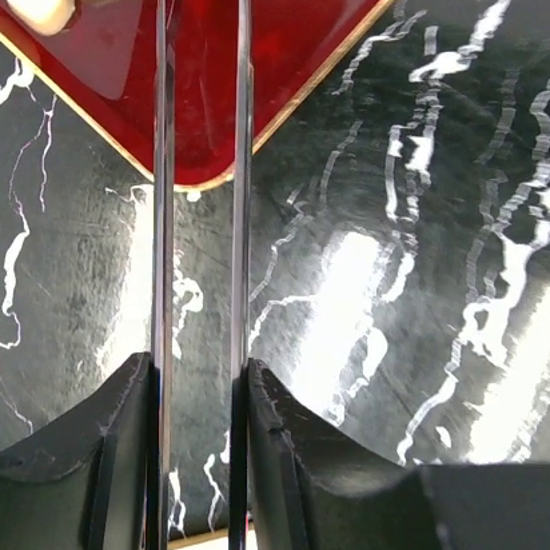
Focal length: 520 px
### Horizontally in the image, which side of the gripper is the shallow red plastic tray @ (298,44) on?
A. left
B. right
B

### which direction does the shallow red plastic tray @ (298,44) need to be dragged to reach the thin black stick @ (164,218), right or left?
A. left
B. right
A

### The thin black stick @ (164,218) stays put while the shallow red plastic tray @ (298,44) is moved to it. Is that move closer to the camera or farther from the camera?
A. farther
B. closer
B

